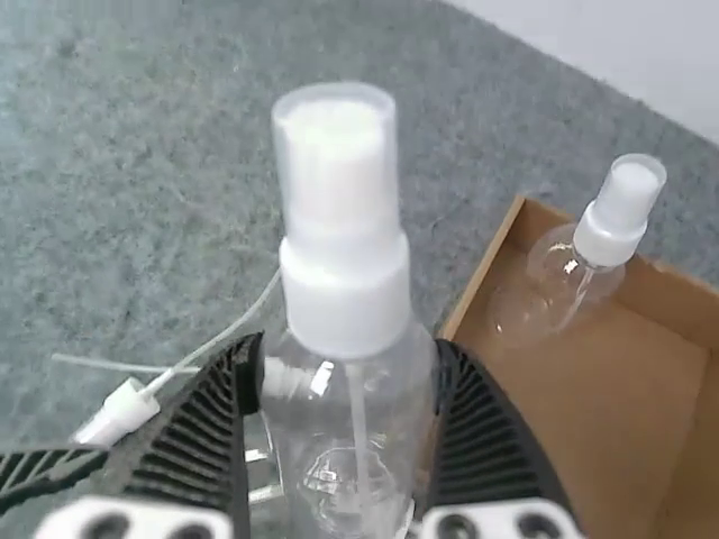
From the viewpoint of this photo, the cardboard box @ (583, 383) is 15.2in away.
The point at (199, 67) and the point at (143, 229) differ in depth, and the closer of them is the point at (143, 229).
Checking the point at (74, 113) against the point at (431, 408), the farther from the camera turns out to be the point at (74, 113).
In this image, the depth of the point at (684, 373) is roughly 15.5in.
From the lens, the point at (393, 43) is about 21.3in away.
